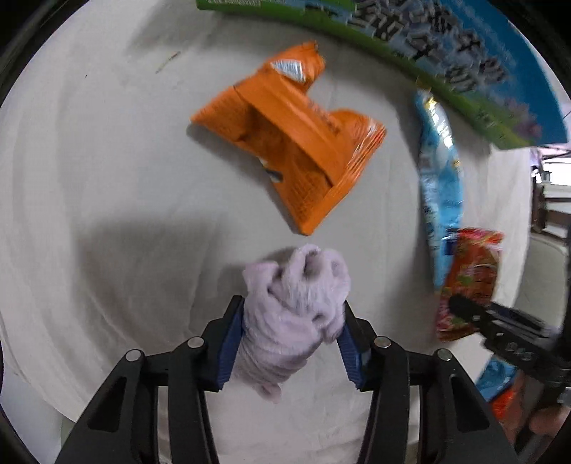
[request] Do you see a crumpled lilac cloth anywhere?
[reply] Yes
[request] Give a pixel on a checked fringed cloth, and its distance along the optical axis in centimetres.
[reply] Checked fringed cloth not visible
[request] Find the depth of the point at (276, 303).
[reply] About 8.7 cm
